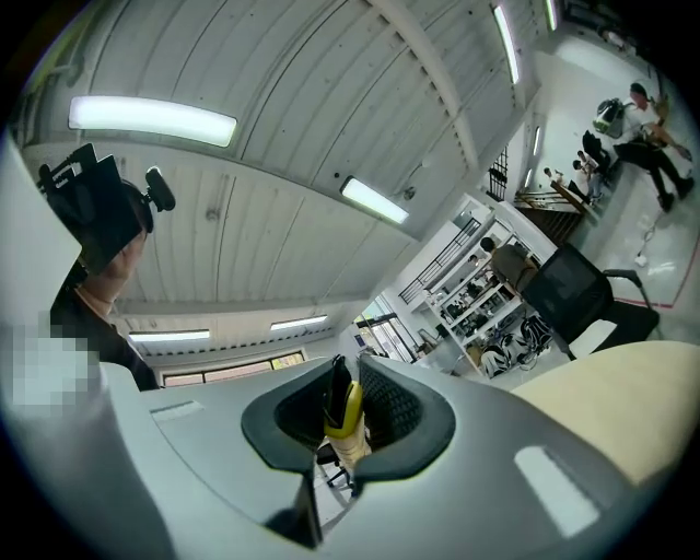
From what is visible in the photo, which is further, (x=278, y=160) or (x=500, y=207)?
(x=500, y=207)

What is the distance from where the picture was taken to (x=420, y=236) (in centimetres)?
337.3

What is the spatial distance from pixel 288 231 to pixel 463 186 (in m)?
3.31

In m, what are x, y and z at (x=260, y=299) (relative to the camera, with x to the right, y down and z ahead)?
(-1.466, 0.358, 2.442)

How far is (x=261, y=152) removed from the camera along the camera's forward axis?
1090 millimetres

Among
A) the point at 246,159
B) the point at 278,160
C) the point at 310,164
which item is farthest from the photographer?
the point at 310,164

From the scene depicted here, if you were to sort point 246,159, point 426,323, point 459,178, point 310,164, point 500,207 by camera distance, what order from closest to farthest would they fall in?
point 246,159
point 310,164
point 500,207
point 459,178
point 426,323

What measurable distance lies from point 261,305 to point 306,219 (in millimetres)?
1579

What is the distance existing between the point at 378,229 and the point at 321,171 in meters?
1.41

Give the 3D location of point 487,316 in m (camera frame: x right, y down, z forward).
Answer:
(2.308, 0.680, 2.317)

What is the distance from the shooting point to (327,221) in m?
2.02

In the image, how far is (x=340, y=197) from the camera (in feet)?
6.04

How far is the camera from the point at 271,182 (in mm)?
1181

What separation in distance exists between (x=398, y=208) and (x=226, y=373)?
4852mm

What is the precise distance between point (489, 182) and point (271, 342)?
1024.1 cm

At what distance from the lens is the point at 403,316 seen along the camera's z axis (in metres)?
6.34

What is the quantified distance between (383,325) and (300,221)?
5.45 metres

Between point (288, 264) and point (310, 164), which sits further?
point (288, 264)

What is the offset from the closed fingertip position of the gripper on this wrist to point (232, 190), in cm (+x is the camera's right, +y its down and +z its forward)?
(-105.9, -82.0, 107.5)

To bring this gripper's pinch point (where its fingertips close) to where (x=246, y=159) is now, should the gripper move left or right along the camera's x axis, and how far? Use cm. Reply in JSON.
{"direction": "left", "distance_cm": 87.2}

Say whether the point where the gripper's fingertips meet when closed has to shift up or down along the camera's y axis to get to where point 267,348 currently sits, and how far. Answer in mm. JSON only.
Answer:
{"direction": "down", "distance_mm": 1739}

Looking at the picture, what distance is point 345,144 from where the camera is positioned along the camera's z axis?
4.533ft

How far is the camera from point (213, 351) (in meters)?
2.82

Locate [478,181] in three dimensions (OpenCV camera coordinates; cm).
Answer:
(243.3, -184.9, 244.9)

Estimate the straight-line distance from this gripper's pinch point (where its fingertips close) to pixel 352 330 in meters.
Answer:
5.86

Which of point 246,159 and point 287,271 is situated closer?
point 246,159

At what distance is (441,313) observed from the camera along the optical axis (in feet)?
8.98
